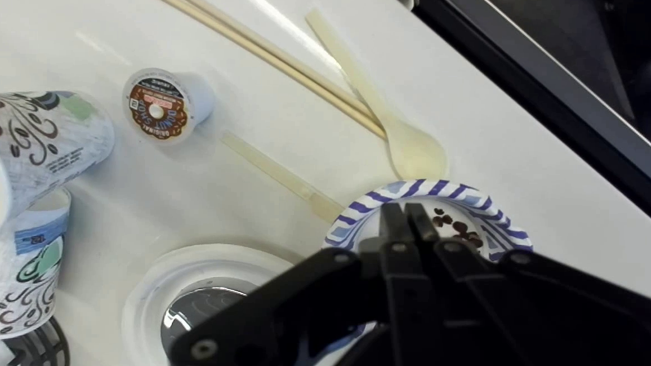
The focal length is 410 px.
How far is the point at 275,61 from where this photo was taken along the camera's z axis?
0.284m

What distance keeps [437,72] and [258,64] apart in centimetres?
12.2

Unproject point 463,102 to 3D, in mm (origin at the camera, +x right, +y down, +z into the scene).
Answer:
(92, -54, 274)

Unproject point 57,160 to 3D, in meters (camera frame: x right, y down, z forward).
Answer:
(-0.168, -0.014, 0.257)

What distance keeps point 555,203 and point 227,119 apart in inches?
9.62

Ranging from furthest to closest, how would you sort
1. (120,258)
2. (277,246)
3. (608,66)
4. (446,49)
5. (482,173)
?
(608,66)
(120,258)
(277,246)
(482,173)
(446,49)

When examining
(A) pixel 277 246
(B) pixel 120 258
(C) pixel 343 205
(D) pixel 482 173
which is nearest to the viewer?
(D) pixel 482 173

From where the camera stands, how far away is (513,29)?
29.9 centimetres

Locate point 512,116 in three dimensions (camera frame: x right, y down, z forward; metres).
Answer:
(0.124, -0.044, 0.272)

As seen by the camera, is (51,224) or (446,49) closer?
(446,49)

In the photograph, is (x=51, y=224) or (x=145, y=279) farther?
(x=145, y=279)

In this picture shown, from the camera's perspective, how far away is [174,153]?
32.2 cm

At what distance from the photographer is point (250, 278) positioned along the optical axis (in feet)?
1.156

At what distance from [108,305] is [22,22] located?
253mm

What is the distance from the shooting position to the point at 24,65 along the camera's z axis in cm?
31.6

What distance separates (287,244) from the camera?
334 mm

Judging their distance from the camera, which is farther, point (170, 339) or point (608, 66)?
point (608, 66)

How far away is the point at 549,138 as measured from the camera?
0.897 ft

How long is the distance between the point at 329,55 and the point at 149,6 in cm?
13.0

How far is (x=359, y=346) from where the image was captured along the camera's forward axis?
89mm

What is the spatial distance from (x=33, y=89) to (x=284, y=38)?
20.7 centimetres

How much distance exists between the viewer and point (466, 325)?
9.6 cm

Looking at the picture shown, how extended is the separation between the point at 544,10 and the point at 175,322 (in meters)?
0.934
